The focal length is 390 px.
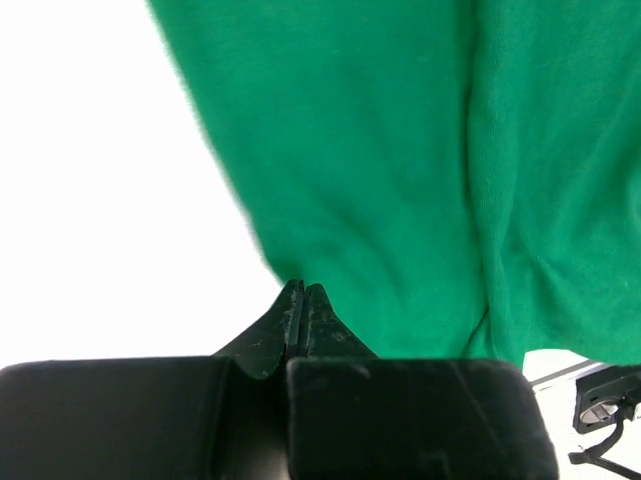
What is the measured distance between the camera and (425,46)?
121 mm

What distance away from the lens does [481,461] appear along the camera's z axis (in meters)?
0.03

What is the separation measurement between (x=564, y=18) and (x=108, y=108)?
14.7 centimetres

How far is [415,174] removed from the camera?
0.15 metres

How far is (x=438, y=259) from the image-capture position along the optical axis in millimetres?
172

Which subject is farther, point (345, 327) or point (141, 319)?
point (141, 319)

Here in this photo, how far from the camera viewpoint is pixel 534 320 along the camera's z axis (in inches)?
7.78

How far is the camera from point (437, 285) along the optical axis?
18.0 centimetres

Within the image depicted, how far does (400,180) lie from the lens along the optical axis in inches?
5.81

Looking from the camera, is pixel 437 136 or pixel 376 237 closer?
pixel 437 136

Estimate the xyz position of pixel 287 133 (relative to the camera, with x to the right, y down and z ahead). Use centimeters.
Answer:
(-1.2, -3.7, 12.9)

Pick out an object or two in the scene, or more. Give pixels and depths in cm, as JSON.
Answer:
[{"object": "green cloth", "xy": [400, 150], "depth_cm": 14.1}]

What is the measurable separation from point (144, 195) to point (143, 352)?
85 millimetres

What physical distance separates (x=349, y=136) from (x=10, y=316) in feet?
0.51

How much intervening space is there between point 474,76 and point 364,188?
52 mm

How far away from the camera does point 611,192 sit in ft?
0.53

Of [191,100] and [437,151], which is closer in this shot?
[191,100]

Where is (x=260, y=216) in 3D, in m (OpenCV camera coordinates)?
(-0.023, -0.011, 0.147)
